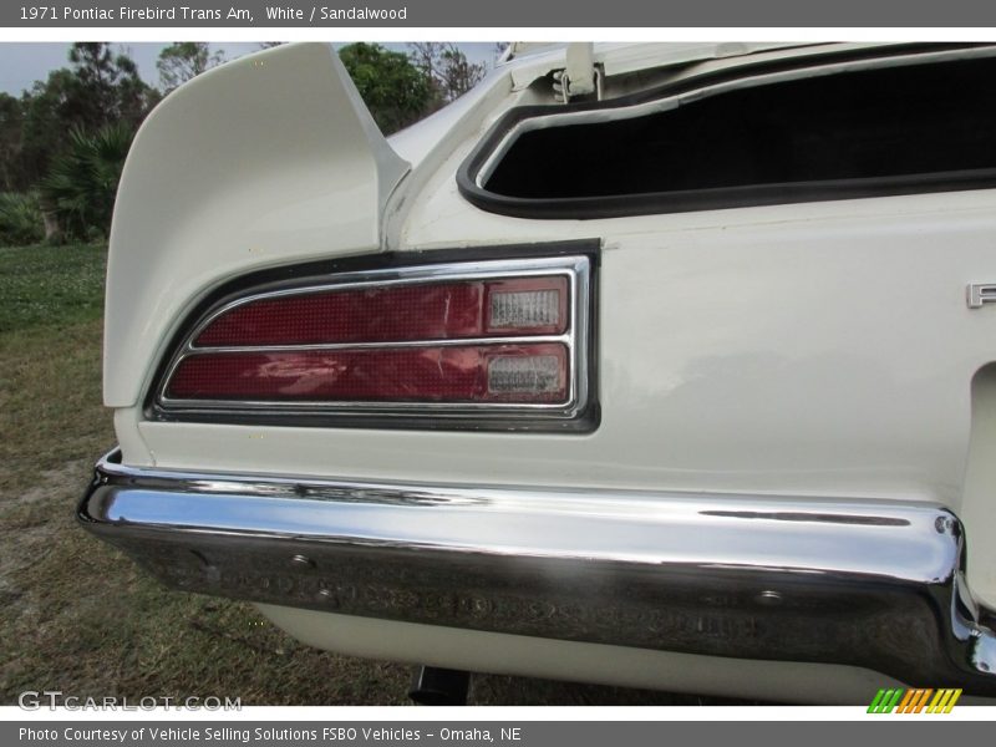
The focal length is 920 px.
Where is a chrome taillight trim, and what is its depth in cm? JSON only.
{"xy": [408, 408], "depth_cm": 87.5}
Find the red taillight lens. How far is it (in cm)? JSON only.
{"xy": [400, 346], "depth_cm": 86.6}
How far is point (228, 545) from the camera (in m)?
0.91
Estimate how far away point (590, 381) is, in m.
0.82
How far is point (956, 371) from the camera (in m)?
0.77
